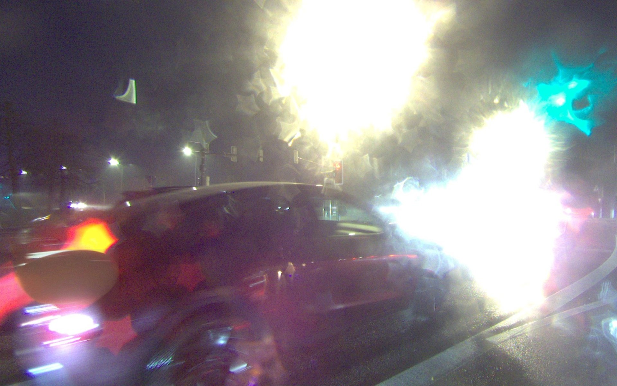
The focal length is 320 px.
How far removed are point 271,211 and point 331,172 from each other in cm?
1474

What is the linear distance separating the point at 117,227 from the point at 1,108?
32.3m

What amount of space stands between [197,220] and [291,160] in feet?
103

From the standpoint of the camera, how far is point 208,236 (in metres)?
3.82

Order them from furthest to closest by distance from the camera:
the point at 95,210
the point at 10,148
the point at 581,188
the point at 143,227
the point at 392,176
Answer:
the point at 392,176, the point at 581,188, the point at 10,148, the point at 143,227, the point at 95,210

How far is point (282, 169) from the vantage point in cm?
5402

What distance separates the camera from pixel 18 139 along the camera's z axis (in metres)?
24.9

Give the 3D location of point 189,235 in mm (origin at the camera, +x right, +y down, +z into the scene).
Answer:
(-1373, 436, 3583)

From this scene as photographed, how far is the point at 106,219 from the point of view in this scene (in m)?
2.04

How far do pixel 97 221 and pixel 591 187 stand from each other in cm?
4745

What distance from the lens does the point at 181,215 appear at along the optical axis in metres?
2.28

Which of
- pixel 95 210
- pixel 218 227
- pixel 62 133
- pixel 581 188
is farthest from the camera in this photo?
pixel 581 188

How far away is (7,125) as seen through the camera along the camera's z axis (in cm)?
2442

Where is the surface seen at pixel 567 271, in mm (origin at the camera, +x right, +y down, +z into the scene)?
(5243, 1491, 6477)

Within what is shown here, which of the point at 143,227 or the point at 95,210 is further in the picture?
the point at 143,227

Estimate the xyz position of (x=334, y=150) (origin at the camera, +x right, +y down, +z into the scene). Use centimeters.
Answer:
(130, -237, 1740)

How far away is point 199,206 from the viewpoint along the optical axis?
86.8 inches

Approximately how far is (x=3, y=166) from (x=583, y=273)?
3387 cm

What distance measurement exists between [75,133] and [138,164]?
47.9 m

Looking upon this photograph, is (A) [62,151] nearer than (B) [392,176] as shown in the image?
Yes

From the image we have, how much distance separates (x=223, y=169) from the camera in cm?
5901

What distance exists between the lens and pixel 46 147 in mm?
27084

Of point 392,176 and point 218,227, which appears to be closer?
point 218,227
